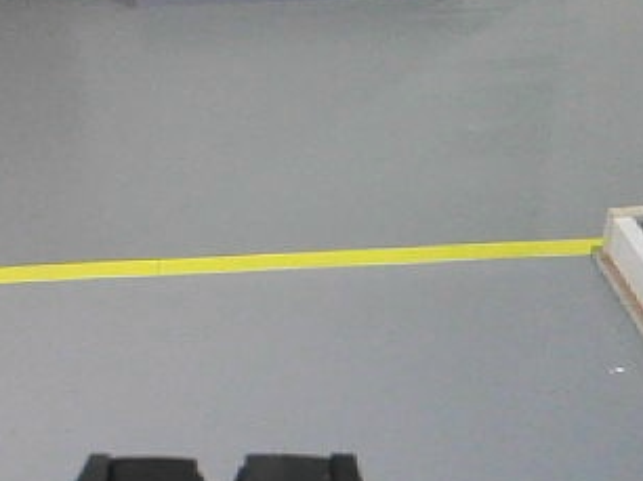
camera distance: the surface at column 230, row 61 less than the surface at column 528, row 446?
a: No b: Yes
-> a
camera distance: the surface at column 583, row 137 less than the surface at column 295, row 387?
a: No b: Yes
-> a
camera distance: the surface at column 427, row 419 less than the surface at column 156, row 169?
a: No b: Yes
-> b
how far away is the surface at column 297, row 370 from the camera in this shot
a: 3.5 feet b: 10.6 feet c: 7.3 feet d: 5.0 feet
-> d
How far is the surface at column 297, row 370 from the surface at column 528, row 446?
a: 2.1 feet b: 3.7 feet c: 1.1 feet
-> c
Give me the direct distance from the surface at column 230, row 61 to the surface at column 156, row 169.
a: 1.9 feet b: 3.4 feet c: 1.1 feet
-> a
